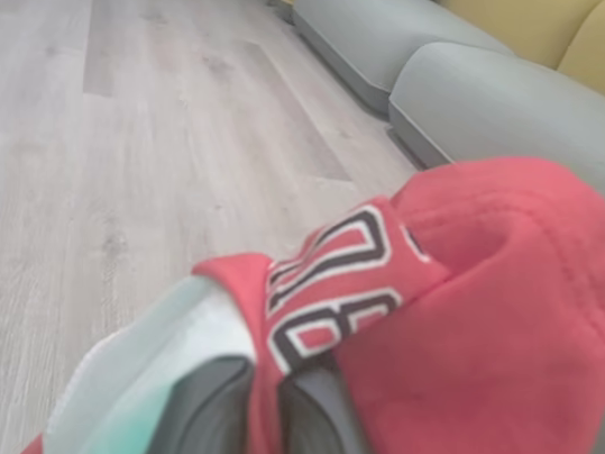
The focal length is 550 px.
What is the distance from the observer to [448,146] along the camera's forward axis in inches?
64.62

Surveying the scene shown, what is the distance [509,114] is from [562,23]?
93.0cm

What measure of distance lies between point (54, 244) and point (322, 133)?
1.05 meters

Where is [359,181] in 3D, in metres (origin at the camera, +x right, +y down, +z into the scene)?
(0.159, -0.132, 1.575)

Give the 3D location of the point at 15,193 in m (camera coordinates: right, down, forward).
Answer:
(-0.564, -0.065, 1.042)

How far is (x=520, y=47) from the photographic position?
2259mm

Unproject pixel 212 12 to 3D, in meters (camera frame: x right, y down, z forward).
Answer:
(-0.468, -1.105, 2.783)

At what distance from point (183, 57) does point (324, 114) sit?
0.59 metres

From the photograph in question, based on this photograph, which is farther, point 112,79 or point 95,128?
point 112,79

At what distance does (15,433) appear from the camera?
0.65 m

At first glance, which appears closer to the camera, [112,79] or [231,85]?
[112,79]

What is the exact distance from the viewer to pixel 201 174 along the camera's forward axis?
134.1cm

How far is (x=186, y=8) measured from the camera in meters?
2.71

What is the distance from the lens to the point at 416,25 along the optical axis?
200.3 centimetres

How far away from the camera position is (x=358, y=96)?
7.373 ft

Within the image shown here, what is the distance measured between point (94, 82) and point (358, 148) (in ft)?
2.77

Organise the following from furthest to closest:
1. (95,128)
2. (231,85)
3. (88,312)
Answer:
(231,85)
(95,128)
(88,312)

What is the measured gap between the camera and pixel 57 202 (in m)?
1.07

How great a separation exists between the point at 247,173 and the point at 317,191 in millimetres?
188

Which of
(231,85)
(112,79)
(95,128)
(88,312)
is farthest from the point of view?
(231,85)

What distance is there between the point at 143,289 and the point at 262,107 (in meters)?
1.07

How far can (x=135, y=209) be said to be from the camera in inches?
44.38
